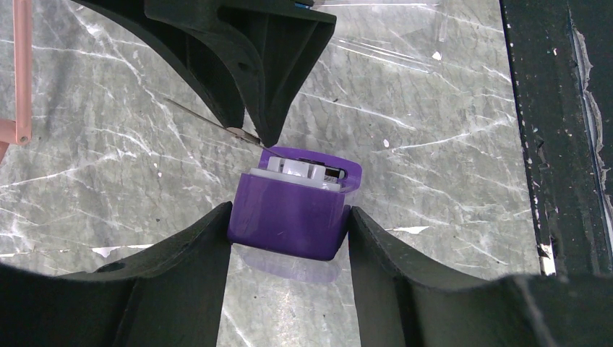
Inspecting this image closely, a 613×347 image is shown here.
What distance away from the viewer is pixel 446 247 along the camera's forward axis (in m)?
0.296

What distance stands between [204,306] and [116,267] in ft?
0.104

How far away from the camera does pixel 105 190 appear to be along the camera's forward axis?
12.21 inches

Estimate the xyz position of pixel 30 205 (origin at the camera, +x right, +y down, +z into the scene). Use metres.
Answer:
(-0.276, 0.030, 0.310)

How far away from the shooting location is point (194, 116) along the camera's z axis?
317 millimetres

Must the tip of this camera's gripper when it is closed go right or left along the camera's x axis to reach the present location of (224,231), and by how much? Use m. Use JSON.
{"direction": "left", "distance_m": 0.026}

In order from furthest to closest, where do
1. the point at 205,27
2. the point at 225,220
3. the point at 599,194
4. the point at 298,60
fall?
the point at 599,194 > the point at 298,60 > the point at 225,220 > the point at 205,27

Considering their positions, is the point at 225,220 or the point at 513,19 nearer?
the point at 225,220

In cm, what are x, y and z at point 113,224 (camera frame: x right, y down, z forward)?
(-18.9, 4.8, 30.6)

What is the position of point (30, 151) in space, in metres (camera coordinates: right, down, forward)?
(-0.282, -0.025, 0.316)

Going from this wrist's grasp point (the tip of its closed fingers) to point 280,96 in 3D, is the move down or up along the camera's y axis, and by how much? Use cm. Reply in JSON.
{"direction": "up", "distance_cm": 5.9}

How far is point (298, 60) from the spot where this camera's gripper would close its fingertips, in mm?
81

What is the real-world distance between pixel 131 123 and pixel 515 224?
39.3 cm

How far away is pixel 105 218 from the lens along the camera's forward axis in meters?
0.306

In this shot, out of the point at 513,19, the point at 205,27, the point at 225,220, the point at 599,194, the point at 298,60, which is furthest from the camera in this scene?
the point at 513,19

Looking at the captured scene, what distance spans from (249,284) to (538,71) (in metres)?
0.358

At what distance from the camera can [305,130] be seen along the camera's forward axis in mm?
313

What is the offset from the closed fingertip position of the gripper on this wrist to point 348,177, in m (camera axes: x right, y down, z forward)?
(0.039, -0.016, 0.088)

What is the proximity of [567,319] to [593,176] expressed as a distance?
369 millimetres

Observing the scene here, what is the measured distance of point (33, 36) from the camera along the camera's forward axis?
332 millimetres

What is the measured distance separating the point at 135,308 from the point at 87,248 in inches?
12.08

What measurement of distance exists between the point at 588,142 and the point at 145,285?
1.299 ft

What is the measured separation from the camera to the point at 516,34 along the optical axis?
31.9 cm

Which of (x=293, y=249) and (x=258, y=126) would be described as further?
(x=258, y=126)

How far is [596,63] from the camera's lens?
30.9cm

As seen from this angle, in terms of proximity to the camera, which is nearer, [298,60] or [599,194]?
[298,60]

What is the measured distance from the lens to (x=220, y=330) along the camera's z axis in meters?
0.291
